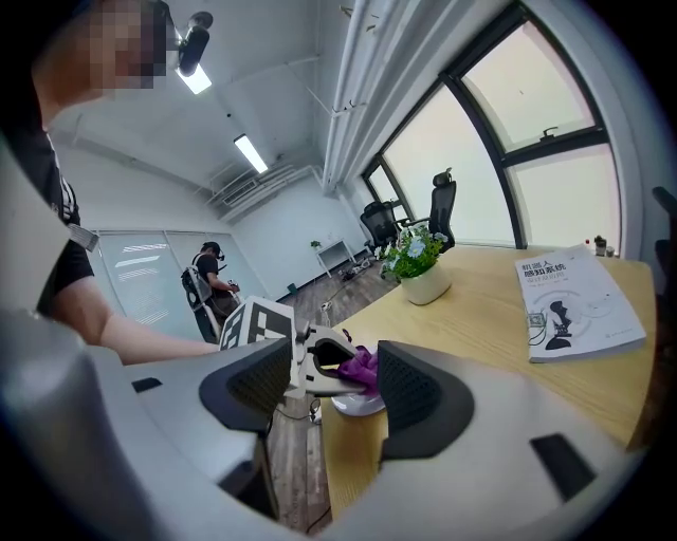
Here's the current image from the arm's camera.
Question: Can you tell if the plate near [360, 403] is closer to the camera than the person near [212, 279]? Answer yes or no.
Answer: yes

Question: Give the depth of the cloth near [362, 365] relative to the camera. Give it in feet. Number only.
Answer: 0.7

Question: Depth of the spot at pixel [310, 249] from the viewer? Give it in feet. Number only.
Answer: 13.7

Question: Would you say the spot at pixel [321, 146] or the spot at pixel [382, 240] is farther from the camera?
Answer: spot at pixel [321, 146]

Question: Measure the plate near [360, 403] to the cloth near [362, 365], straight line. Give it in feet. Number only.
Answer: 0.3

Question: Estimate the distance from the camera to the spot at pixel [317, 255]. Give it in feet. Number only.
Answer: 12.9

